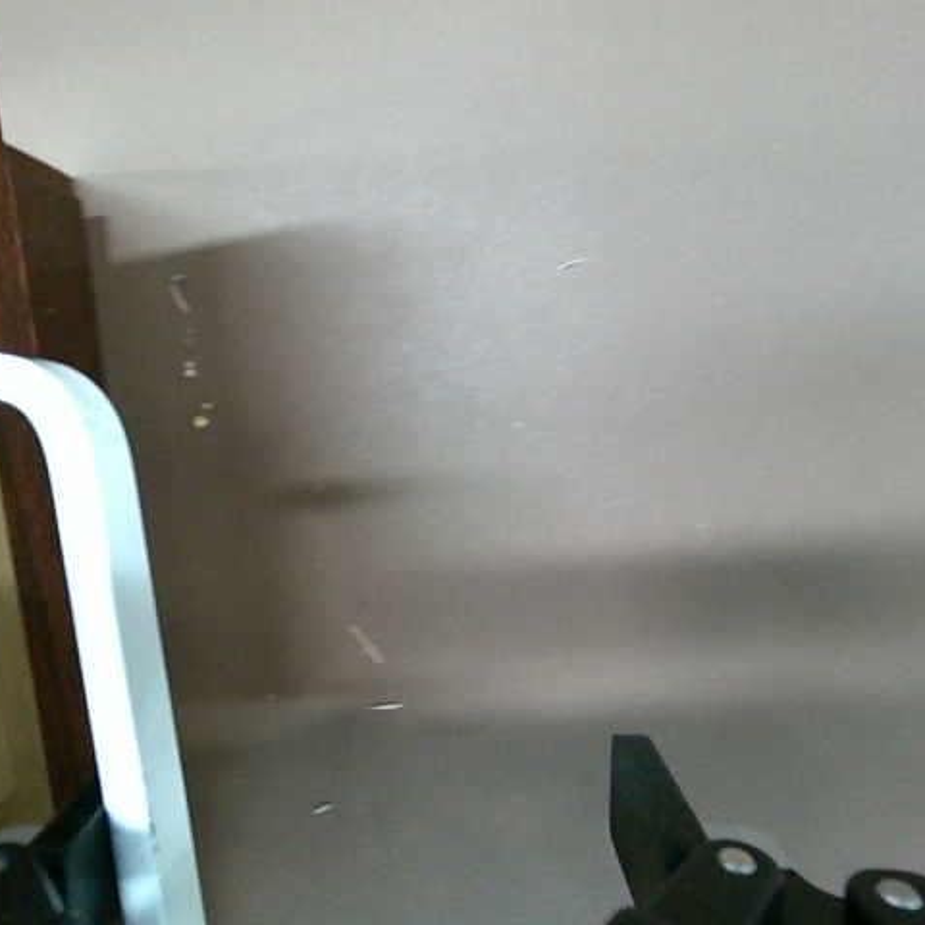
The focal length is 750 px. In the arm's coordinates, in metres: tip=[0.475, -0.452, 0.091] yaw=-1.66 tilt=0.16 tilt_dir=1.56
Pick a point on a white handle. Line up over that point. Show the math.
White handle: pixel (76, 422)
Going straight down, the gripper lands at: (456, 619)
Gap right in the image ≈ -0.039 m
Gap up in the image ≈ 0.075 m
Image right, in the arm's axes = (cos(yaw), sin(yaw)) = (cos(-1.66), sin(-1.66)) = (-0.089, -0.996)
Image up, in the arm's axes = (-sin(yaw), cos(yaw)) = (0.996, -0.089)
Move = gap right × image right + gap up × image up = -0.039 × (-0.089, -0.996) + 0.075 × (0.996, -0.089) = (0.078, 0.032) m
Goal = tip + move = (0.475, -0.452) + (0.078, 0.032) = (0.553, -0.420) m
Distance to move = √(0.078² + 0.032²) = 0.084 m
Lined up already (within 0.02 m)? 0.084 ≥ 0.02, so no
